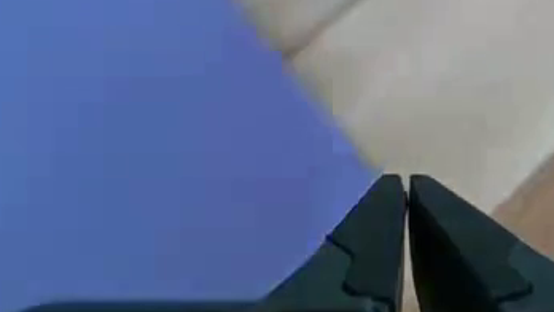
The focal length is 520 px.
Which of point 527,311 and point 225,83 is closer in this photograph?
point 527,311

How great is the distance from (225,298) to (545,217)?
9.5cm

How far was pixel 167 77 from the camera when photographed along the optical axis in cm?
13.5

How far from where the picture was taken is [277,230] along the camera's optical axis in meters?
0.142

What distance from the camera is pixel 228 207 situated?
0.463ft

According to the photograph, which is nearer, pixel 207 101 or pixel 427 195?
pixel 427 195

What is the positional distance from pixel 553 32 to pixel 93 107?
12.6cm

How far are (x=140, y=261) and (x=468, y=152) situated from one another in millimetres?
93

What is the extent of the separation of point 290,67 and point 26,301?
0.297 ft

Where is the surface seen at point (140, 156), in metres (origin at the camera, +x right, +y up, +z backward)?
(-0.034, 0.000, -0.140)

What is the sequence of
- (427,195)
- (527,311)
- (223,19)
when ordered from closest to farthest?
(527,311) < (427,195) < (223,19)

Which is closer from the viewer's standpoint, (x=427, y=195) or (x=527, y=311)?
(x=527, y=311)

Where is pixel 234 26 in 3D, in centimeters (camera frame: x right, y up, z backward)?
(-1.0, 3.3, -13.3)

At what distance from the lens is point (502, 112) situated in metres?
0.139

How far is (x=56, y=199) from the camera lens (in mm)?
142

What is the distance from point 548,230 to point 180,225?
105 mm

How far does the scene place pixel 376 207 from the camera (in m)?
0.087

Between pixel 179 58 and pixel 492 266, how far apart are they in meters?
0.096

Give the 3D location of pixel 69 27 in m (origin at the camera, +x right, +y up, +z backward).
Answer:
(-0.050, 0.032, -0.134)

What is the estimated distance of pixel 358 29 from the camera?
0.442 feet

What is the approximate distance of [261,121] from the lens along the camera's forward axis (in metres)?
0.137

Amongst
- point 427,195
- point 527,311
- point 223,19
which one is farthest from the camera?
point 223,19

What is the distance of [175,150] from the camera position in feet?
0.456
